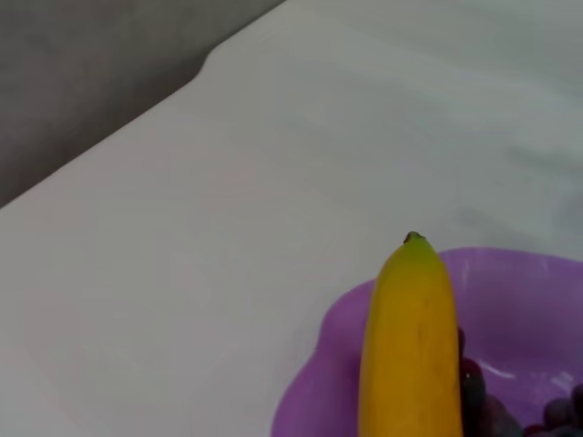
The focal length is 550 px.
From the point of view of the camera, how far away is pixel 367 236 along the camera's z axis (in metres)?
0.41

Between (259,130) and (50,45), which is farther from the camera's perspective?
(259,130)

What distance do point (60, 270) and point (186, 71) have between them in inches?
9.34

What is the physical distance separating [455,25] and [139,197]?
1.189 ft

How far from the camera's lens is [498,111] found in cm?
48.3

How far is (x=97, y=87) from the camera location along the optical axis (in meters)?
0.50

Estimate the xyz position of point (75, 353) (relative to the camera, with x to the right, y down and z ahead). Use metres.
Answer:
(-0.146, 0.092, 0.388)

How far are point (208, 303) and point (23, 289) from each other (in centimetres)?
14.9

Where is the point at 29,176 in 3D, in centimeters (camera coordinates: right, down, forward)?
(-22.5, -3.9, 49.3)

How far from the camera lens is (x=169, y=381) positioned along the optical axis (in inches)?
14.06

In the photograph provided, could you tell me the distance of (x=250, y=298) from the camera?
388mm

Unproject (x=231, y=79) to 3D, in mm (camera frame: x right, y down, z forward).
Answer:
(-54, -142, 560)

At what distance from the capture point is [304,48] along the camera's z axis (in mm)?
580

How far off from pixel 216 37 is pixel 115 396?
1.206ft

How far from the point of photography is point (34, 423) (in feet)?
1.16

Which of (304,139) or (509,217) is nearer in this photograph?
(509,217)

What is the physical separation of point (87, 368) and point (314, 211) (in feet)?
0.65

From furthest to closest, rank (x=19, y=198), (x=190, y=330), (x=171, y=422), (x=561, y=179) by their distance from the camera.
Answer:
(x=19, y=198)
(x=561, y=179)
(x=190, y=330)
(x=171, y=422)

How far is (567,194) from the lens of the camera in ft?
1.36

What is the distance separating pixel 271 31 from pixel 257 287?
1.095 ft

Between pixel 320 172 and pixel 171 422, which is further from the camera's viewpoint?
pixel 320 172

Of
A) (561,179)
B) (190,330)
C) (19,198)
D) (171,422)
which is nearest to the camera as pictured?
(171,422)

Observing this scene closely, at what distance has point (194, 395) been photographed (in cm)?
34.7
